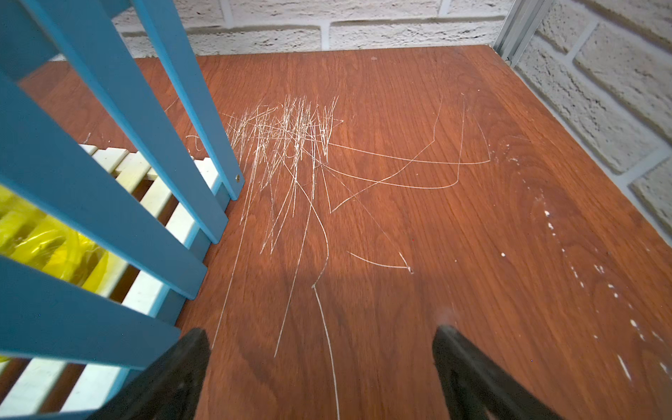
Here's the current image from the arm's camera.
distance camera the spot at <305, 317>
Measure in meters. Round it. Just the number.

0.15

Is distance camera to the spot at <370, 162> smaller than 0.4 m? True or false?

True

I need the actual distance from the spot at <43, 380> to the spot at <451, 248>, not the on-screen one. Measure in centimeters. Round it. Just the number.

25

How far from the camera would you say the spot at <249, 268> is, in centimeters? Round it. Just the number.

17

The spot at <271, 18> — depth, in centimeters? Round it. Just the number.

34

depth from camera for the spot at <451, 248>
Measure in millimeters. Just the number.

182

